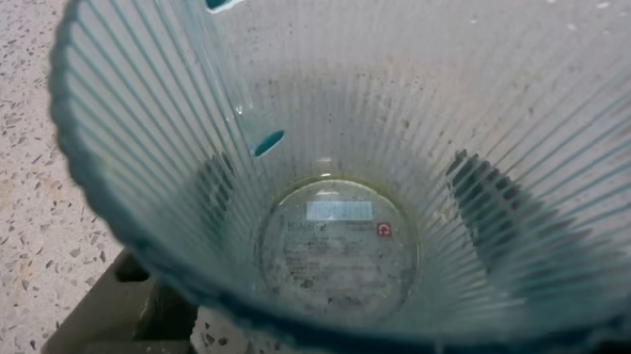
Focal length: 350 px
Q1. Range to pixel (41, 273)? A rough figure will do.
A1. 13cm.

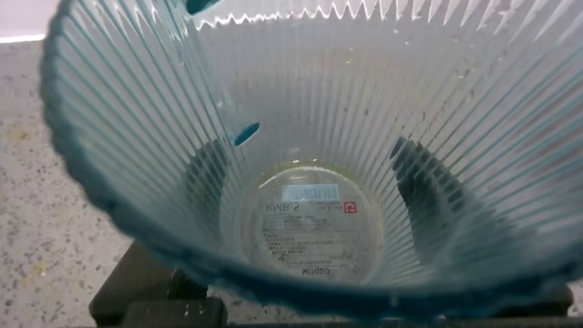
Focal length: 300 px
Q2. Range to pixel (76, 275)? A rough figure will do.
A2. 15cm.

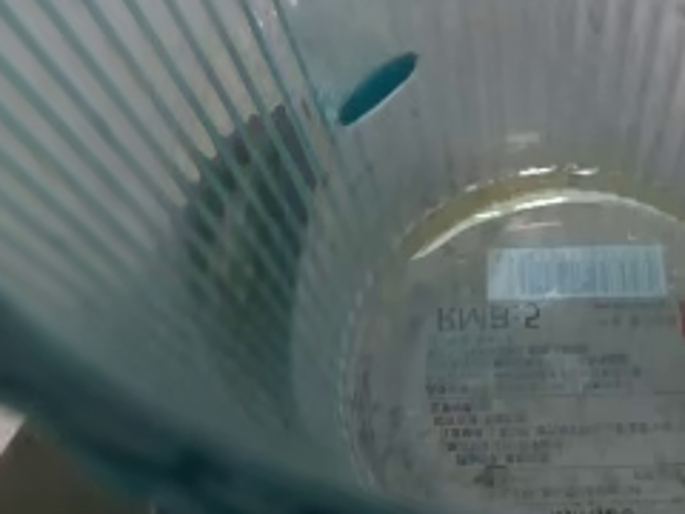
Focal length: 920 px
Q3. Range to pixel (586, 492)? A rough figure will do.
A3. 13cm.

